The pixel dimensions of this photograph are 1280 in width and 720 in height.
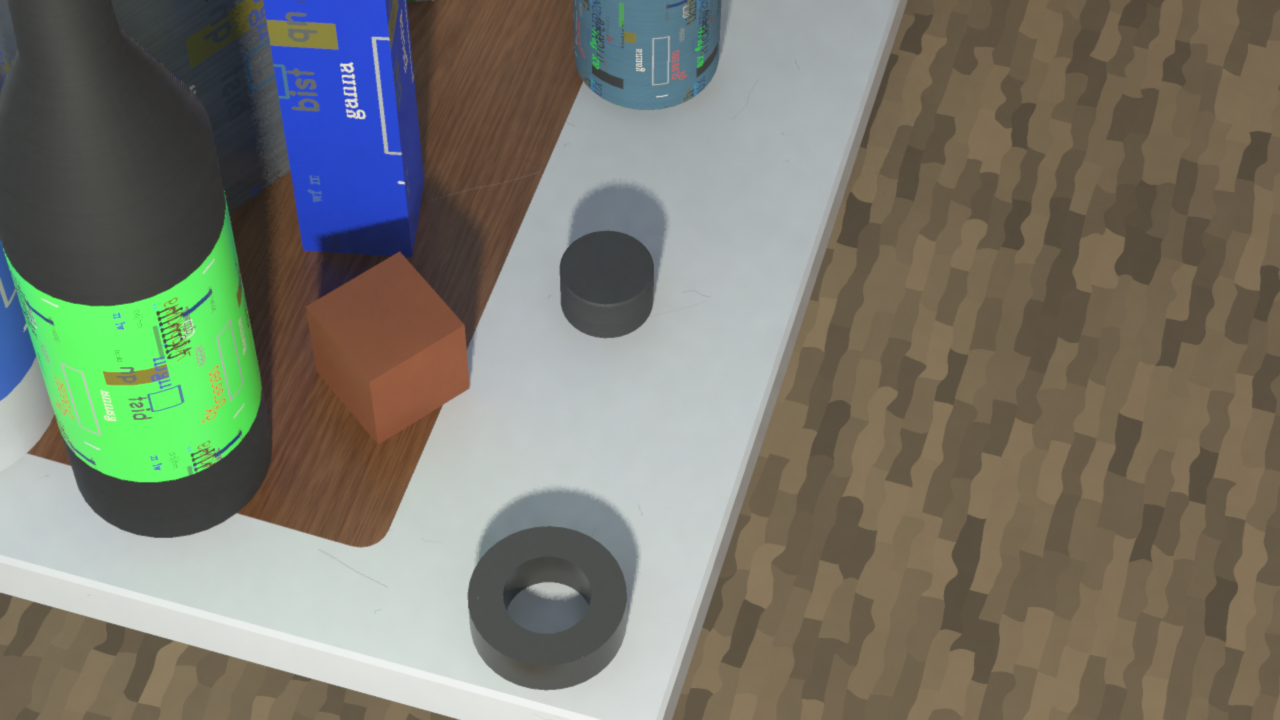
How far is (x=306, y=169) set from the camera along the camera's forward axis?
1.06 m

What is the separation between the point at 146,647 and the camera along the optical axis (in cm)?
184.2

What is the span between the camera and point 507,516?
103.7cm

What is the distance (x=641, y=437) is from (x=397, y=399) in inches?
3.75

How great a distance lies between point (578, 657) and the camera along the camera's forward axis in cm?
98.2

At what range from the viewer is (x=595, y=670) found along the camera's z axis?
996 millimetres

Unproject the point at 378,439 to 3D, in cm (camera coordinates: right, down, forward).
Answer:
(-10.0, 3.0, 105.1)

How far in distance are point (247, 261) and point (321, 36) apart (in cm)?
13.9

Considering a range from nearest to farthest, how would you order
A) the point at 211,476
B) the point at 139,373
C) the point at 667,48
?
the point at 139,373, the point at 211,476, the point at 667,48

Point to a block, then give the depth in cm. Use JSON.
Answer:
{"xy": [389, 347], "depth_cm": 102.7}

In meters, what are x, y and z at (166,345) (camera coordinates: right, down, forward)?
(-0.161, -0.005, 0.932)

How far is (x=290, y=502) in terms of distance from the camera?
40.91 inches

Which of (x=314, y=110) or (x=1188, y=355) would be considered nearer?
(x=314, y=110)

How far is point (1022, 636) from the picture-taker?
72.85 inches

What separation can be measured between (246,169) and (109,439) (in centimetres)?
16.8

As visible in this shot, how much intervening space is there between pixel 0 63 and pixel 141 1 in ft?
0.23

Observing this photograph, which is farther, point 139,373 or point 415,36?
point 415,36

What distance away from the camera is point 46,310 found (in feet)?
3.01
